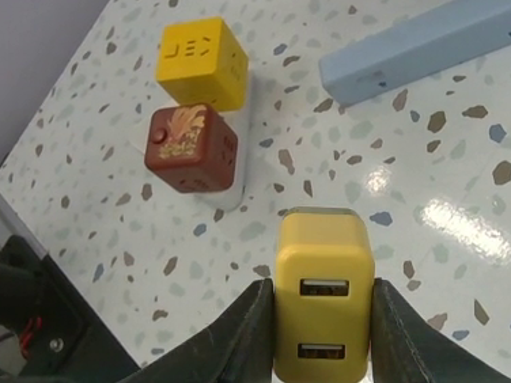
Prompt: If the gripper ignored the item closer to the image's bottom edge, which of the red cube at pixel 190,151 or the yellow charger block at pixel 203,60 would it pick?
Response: the yellow charger block

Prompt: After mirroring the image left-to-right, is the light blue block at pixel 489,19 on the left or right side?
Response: left

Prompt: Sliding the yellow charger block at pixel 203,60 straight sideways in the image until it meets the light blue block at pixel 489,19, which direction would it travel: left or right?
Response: right

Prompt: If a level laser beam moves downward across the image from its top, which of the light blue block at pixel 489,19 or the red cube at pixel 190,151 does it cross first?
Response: the light blue block

